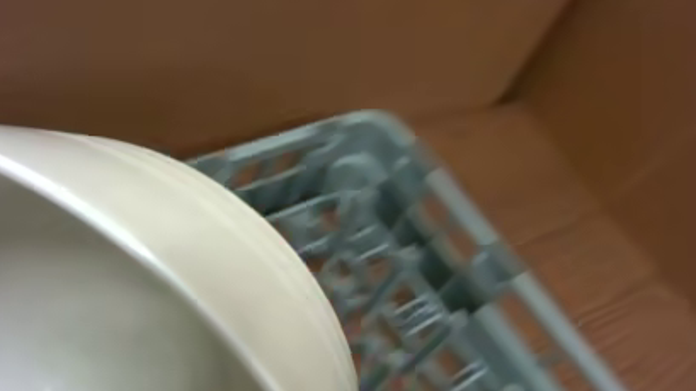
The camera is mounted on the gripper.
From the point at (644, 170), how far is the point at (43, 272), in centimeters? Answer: ~57.0 cm
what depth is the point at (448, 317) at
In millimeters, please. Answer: ~418 mm
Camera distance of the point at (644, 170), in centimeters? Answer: ~55.3 cm
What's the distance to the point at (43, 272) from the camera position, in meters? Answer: ~0.115 m
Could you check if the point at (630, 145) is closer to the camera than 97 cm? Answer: Yes
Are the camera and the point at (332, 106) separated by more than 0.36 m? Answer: Yes
